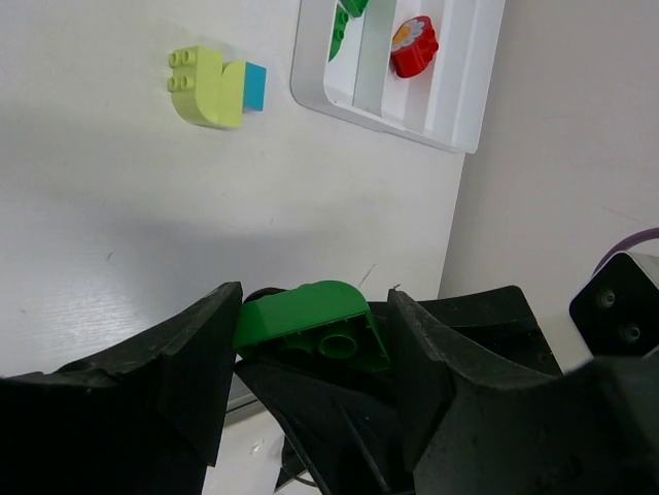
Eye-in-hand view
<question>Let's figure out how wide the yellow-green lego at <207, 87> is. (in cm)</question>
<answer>5.1 cm</answer>
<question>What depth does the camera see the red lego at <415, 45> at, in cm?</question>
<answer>42.5 cm</answer>
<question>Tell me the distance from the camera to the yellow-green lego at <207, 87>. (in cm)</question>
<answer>27.1 cm</answer>
